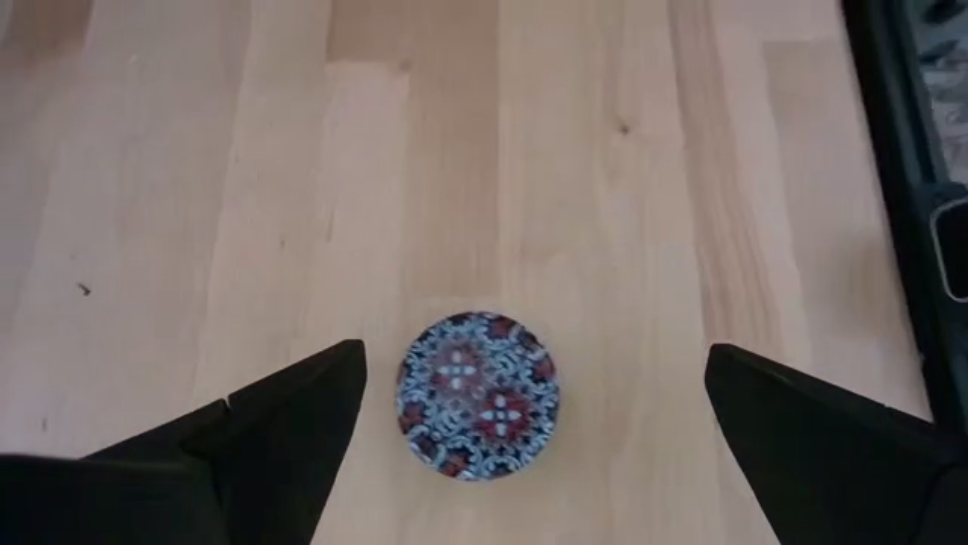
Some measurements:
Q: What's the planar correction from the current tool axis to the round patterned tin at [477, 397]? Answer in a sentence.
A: Correction is 0.015 m left and 0.048 m down.
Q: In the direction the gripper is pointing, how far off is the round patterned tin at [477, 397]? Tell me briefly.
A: About 0.058 m.
